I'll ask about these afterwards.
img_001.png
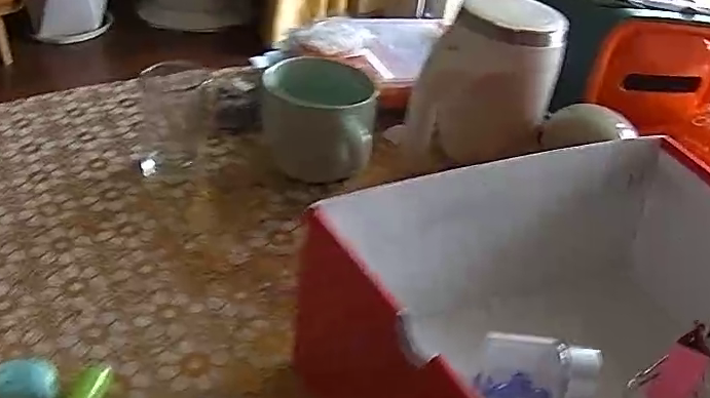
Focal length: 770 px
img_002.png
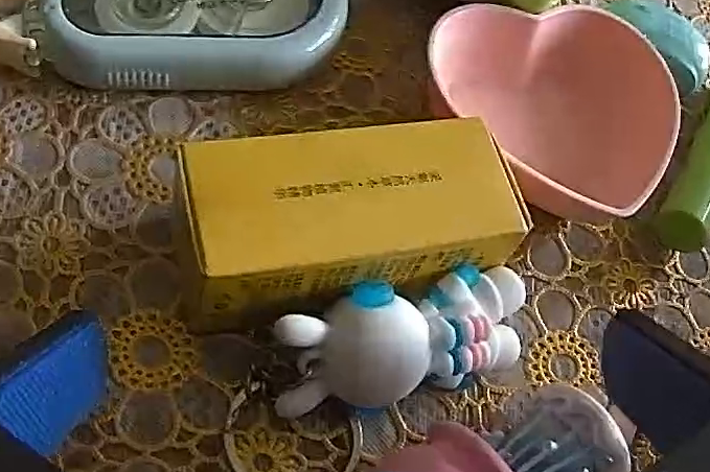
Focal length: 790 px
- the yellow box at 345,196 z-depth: 155 millimeters
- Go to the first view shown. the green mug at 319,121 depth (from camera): 543 millimeters
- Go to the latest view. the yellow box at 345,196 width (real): 32 millimeters
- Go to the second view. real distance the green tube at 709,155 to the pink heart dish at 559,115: 47 millimeters
